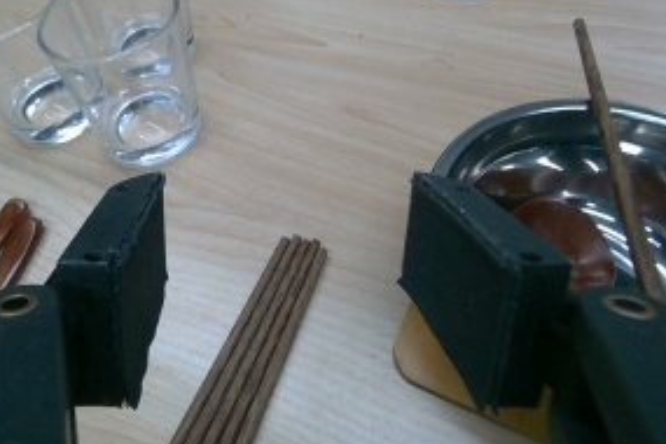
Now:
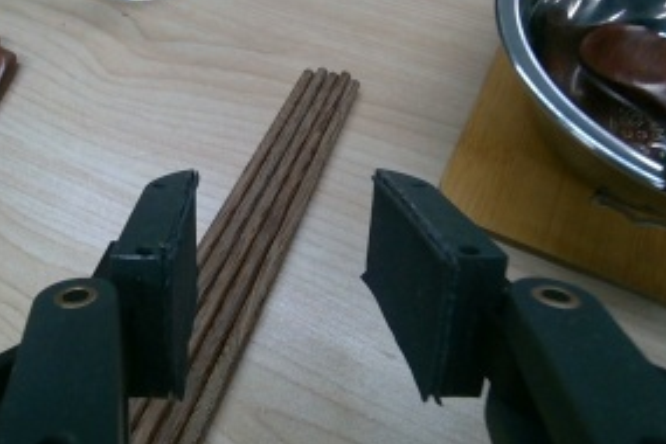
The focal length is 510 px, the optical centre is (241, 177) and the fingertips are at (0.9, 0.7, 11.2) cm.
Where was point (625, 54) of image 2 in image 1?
[549, 224]
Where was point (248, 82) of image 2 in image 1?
[235, 247]
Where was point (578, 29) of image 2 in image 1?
[513, 199]
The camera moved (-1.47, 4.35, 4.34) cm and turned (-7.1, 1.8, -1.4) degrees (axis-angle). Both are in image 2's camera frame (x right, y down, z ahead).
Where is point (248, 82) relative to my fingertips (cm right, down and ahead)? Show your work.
In image 1: (235, 247)
Lens distortion: small
Without the rotation = (235, 247) rotated by (7.1, -1.8, 1.4) degrees = (218, 183)
Parallax in y = 183 - 82 = 101 px
Pixels from centre = 183 - 177 = 6 px
Depth = (focal length * move down - pixels from centre * move ahead) / parallax = (510 * 4.35 - 6 * 4.34) / 101 = (2218.5 - 26.04) / 101 = 2192.46 / 101 = 21.7 cm
Right of the camera = (x - centre x) * depth / focal length = (248 - 241) * 21.7 / 510 = 0.3 cm
Down from the camera = (y - centre y) * depth / focal length = (82 - 177) * 21.7 / 510 = -4.0 cm
From the fingertips = (right, down, depth) - fingertips = (0.3, -4.0, 21.7) - (0.9, 0.7, 11.2) = (-0.6, -4.7, 10.5) cm
Is that point where the fingertips would close? no
